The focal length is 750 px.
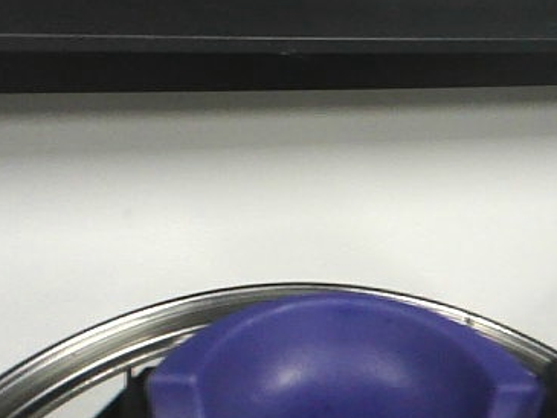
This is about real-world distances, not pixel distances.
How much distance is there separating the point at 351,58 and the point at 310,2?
31mm

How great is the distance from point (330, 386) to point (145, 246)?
28.5cm

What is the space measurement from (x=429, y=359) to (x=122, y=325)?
0.308 ft

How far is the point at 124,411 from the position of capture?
96 millimetres

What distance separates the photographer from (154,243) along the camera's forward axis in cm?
39.0

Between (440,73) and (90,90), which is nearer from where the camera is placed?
(90,90)

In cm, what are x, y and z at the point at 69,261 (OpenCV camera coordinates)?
(-10.1, 2.6, 38.2)

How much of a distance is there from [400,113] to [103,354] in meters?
0.259

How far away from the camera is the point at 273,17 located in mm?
311

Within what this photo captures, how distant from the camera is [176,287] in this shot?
402mm

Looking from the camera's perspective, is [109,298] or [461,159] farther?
[461,159]

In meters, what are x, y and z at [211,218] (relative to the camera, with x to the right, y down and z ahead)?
(-0.034, 0.005, 0.394)

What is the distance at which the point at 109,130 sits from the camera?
0.365 metres

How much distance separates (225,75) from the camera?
300 mm

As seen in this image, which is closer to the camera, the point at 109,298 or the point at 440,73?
the point at 440,73

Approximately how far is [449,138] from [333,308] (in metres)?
0.312

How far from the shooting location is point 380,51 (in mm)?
311

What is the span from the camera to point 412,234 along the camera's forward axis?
0.429m

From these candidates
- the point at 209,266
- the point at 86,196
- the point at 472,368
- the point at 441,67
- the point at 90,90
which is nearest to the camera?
the point at 472,368

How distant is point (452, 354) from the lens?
0.113m

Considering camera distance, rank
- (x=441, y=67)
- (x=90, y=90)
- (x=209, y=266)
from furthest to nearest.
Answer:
(x=209, y=266) > (x=441, y=67) > (x=90, y=90)

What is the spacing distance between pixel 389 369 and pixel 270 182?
0.930ft

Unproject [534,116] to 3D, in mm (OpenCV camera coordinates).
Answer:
(148, -54, 425)
